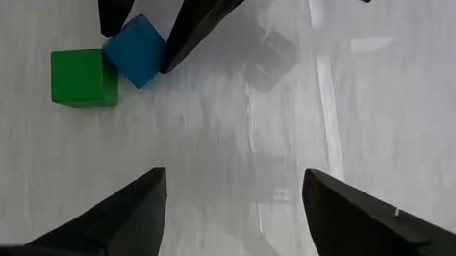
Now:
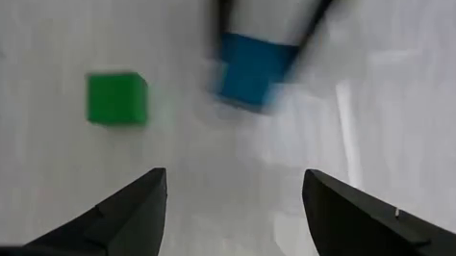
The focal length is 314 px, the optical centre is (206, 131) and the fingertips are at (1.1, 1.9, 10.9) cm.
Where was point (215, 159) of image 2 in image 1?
[190, 143]
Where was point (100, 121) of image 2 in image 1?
[67, 103]
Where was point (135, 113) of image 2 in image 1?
[104, 93]
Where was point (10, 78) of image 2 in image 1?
out of view
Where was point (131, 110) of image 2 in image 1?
[99, 90]
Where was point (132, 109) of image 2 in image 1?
[100, 89]
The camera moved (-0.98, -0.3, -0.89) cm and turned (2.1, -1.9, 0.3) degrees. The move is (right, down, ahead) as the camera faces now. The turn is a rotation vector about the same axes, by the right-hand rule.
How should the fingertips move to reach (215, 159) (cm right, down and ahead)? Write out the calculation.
Same point in image 1: (190, 143)
Lens distortion: small
Corrected for the turn = (190, 143) rotated by (-2.1, 1.9, -0.3) degrees = (200, 155)
Shift in x = 200 − 215 = -15 px
Pixels from centre = 200 − 206 = -6 px
Depth = (focal length × move right − pixels from centre × move ahead) / shift = (314 × (-0.98) − (-6) × (-0.89)) / (-15) = (-307.72 − 5.34) / (-15) = -313.06 / (-15) = 20.9 cm
Right of the camera = (x − centre x) × depth / focal length = (215 − 206) × 20.9 / 314 = 0.6 cm
Down from the camera = (y − centre y) × depth / focal length = (159 − 131) × 20.9 / 314 = 1.9 cm
From the fingertips = (right, down, depth) − fingertips = (0.6, 1.9, 20.9) − (1.1, 1.9, 10.9) = (-0.5, 0.0, 10.0) cm
Would closing now pinch that exact spot? no
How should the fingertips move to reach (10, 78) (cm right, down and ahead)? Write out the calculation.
Same point in image 1: out of view, so can't triangulate
Estimated depth ≈ 22.4 cm
Right of the camera ≈ -14.2 cm
Down from the camera ≈ -3.8 cm
From the fingertips = (right, down, depth) − fingertips = (-14.2, -3.8, 22.4) − (1.1, 1.9, 10.9) = (-15.3, -5.7, 11.5) cm
Would closing now pinch that exact spot? no
